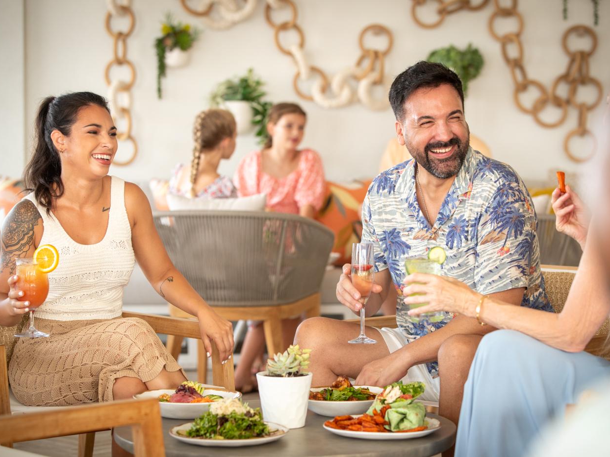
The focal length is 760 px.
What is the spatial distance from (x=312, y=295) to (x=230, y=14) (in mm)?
2757

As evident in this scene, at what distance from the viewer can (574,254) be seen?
3.37 m

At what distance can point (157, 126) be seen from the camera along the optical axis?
18.6 feet

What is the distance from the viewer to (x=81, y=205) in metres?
2.21

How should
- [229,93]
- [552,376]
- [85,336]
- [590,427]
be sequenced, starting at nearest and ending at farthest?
[590,427] < [552,376] < [85,336] < [229,93]

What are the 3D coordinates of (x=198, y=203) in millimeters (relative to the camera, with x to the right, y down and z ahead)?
(-484, -114, 3463)

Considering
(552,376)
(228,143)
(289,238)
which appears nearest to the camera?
(552,376)

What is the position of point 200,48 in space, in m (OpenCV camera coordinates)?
(-0.77, -1.34, 5.64)

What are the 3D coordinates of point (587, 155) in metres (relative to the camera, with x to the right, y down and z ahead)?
(2.25, -0.58, 6.01)

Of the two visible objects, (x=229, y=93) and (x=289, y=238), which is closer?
(x=289, y=238)

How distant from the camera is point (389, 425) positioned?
57.1 inches

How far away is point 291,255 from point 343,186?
1.86m

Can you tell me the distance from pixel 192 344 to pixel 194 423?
287cm

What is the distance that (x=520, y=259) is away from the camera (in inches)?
76.9

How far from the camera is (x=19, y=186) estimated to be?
4.96 metres

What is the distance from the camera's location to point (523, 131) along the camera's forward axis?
595 cm

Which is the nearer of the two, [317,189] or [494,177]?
[494,177]

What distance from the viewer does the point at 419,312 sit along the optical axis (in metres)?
1.59

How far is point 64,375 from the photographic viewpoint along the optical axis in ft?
6.33

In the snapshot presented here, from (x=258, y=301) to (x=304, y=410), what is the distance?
1837mm

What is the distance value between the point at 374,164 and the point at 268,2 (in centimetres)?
145

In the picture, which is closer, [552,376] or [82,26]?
[552,376]

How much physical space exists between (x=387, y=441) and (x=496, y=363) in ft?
0.92
